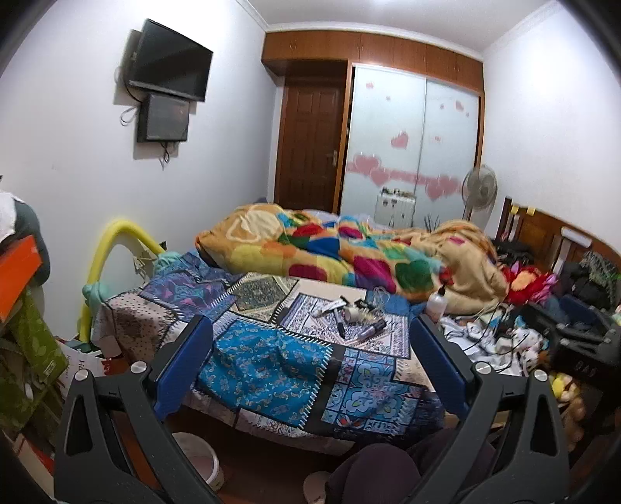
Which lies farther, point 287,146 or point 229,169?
point 287,146

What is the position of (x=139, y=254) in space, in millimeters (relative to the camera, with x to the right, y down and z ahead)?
(-1044, 25, 1174)

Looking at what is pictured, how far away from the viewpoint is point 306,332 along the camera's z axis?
545 millimetres

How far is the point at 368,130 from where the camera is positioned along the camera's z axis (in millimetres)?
2185

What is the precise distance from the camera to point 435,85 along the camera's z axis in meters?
1.85

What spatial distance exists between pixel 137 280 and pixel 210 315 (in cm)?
101.1

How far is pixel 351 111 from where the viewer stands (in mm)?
2143

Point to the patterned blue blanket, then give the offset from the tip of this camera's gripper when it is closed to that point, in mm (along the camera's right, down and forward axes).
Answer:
(268, 356), offset (-92, 197, 345)

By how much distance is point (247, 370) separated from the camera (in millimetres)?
450

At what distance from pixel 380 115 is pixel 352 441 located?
256.3cm

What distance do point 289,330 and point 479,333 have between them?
657mm

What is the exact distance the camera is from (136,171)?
1036mm

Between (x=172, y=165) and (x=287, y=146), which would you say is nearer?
(x=172, y=165)

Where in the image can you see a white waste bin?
(198, 457)

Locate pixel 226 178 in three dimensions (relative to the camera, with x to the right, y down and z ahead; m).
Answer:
(-0.808, -0.680, 2.097)

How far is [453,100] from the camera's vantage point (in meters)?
1.87

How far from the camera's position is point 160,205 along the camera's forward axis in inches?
51.87

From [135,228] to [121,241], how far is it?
11.7 centimetres

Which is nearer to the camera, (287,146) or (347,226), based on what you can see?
(347,226)
